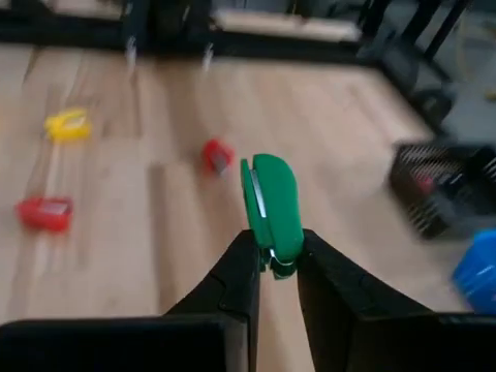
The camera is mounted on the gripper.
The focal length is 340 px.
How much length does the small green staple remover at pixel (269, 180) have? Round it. roughly 4 centimeters
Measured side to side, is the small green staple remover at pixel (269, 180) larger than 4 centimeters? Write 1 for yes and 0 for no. 0
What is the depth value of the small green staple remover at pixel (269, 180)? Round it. roughly 11 centimeters
